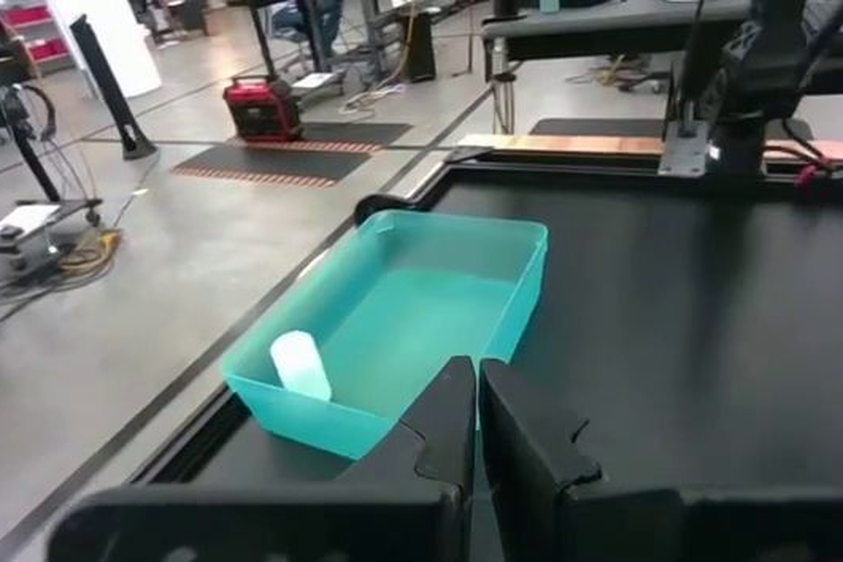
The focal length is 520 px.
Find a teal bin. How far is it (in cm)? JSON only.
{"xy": [419, 294], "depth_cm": 51.9}
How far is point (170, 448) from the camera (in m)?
0.384
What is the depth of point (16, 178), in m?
3.348
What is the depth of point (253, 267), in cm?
225.6
